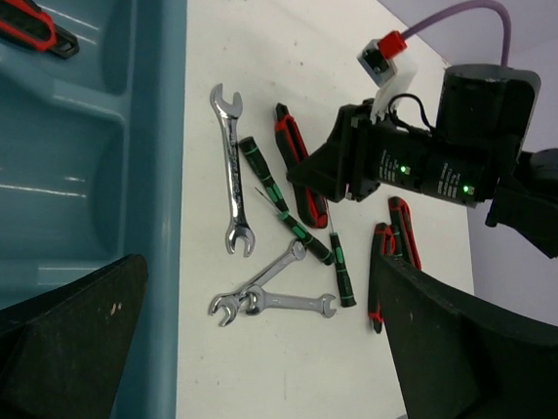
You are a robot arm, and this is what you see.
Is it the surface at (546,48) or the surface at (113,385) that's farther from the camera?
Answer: surface at (546,48)
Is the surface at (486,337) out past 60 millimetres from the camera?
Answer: yes
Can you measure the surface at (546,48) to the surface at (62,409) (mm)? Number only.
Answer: 1037
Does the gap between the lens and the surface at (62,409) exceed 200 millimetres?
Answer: no
